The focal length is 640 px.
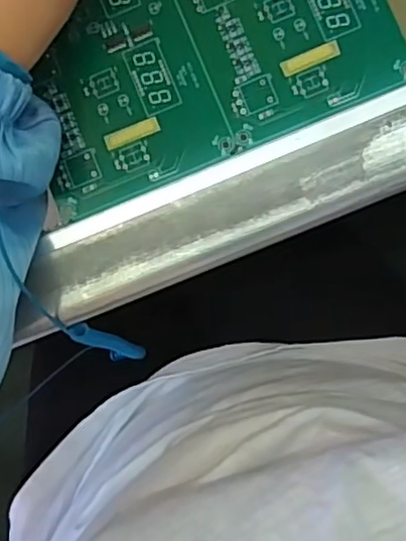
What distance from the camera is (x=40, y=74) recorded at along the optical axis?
34.4 centimetres

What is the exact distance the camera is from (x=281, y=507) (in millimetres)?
304

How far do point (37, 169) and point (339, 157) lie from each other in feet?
0.494

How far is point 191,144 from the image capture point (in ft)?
1.107

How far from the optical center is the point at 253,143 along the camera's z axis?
0.335m

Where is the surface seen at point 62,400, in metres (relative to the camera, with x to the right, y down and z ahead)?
(-0.133, 0.120, 0.610)

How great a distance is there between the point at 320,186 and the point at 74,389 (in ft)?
1.241

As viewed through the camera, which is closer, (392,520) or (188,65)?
(392,520)

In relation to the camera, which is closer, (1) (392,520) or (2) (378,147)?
(1) (392,520)

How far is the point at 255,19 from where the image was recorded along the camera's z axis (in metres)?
0.336

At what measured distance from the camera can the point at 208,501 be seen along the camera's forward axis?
319 mm

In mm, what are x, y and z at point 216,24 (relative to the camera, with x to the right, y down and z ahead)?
(7, -135, 336)

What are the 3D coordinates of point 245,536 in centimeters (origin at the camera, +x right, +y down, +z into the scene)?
(1.8, 11.6, 29.7)

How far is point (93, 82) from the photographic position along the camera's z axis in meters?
0.340

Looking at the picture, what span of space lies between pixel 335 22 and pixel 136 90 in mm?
114

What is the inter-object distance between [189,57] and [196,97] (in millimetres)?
22

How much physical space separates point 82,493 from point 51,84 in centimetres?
28.5

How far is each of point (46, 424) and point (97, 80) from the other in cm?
36.9

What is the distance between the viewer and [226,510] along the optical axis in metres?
0.311

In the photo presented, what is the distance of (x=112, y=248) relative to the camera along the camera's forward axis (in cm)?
33.0
